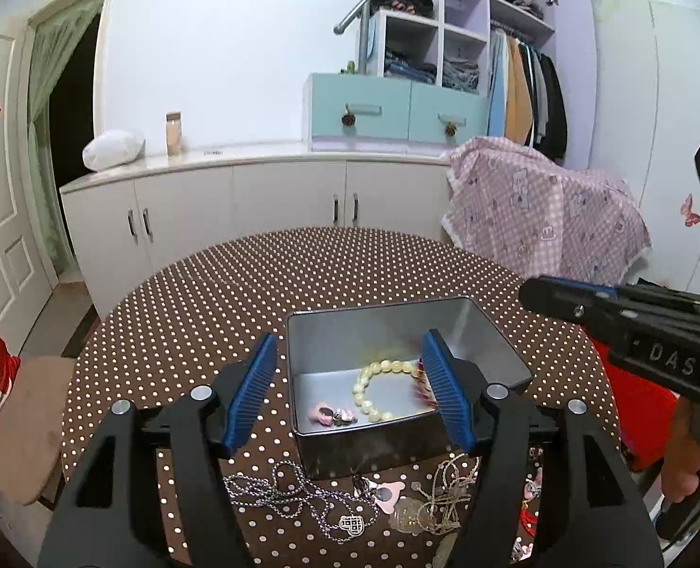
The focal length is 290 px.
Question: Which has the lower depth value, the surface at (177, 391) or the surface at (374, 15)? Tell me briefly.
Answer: The surface at (177, 391) is the nearer one.

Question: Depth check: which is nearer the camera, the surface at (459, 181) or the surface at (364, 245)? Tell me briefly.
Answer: The surface at (364, 245) sits closer.

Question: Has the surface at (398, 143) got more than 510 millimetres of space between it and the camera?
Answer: yep

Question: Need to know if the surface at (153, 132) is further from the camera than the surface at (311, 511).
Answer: yep

